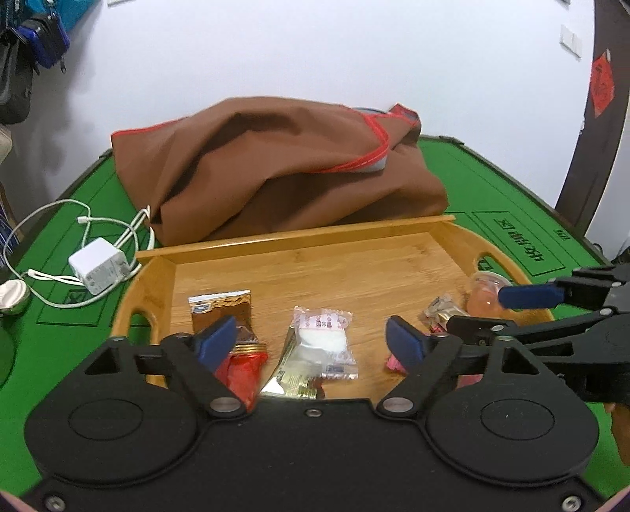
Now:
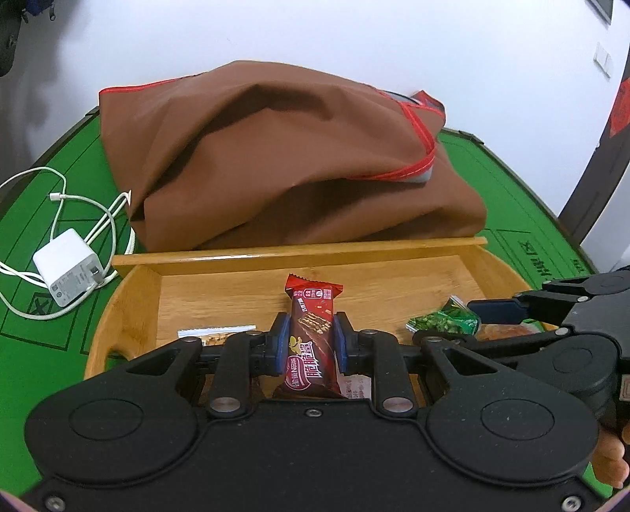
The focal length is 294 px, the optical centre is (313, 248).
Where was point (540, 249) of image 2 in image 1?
[518, 224]
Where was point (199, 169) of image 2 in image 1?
[200, 179]
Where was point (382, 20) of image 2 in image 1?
[351, 44]
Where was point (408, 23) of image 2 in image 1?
[375, 43]
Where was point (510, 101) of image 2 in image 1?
[484, 99]
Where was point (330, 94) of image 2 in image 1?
[296, 113]
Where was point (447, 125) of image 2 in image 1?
[425, 132]
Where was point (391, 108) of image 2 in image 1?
[353, 118]
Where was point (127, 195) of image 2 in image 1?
[146, 210]
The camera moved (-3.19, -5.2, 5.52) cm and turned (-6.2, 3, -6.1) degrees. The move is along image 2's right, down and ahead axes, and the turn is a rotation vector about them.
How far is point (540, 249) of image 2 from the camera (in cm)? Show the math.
In image 1: (518, 224)
Lens distortion: too large to triangulate
Depth ≈ 37.3 cm
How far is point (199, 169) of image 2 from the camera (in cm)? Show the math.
In image 1: (200, 179)
Lens distortion: too large to triangulate
Depth ≈ 20.6 cm
